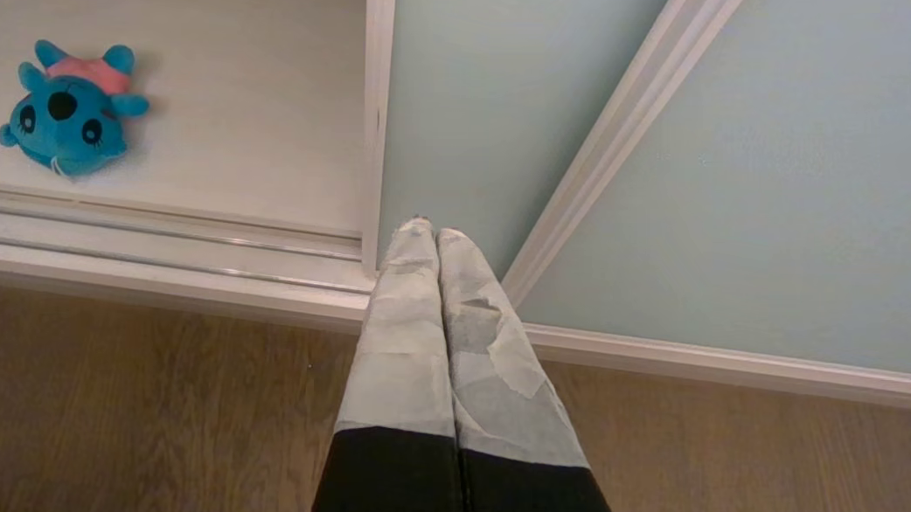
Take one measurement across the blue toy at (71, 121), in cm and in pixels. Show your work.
Actual span ≈ 14.7 cm
Edge pixels: (55, 172), (92, 59)
Apparent span = √((92 − 55)² + (172 − 59)²) = 119 px
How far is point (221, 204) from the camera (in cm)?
68.1
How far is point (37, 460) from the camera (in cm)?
63.0
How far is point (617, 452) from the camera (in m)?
0.668
